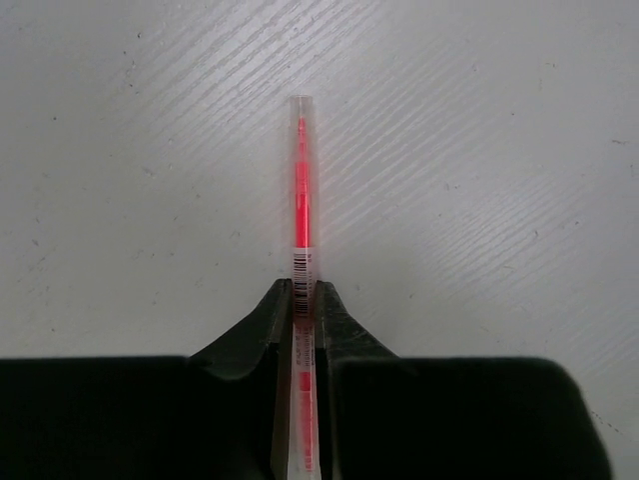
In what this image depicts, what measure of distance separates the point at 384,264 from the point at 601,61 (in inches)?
4.17

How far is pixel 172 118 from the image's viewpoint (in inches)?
5.28

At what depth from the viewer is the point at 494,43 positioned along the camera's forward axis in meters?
0.14

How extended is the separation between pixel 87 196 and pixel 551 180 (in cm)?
16.9

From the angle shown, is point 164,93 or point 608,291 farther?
point 608,291

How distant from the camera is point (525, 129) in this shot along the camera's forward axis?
0.463 feet

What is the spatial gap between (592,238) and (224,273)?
141mm

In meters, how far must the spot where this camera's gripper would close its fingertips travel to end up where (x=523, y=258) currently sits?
0.08

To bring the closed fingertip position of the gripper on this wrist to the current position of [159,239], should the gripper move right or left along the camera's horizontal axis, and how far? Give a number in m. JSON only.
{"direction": "left", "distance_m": 0.053}

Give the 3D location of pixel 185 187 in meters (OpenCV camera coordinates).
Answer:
(-0.049, -0.021, 0.138)

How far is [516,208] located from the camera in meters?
0.15

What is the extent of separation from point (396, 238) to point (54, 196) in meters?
0.12

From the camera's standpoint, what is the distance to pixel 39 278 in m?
0.14

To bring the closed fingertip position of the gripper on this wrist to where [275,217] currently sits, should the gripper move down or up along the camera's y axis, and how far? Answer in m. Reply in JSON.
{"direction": "up", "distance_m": 0.026}

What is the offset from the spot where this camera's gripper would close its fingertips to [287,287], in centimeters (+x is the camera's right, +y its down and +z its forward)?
(-0.6, -0.2, -1.6)

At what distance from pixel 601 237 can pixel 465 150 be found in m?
0.07

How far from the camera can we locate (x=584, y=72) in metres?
0.14

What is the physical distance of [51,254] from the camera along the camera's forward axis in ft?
0.46

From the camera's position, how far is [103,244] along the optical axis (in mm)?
140

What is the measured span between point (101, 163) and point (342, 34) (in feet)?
0.31

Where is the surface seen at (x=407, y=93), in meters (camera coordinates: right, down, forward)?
(0.030, -0.053, 0.137)

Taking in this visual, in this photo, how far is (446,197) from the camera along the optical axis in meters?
0.14

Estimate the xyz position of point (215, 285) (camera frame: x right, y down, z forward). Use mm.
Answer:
(-40, 15, 145)
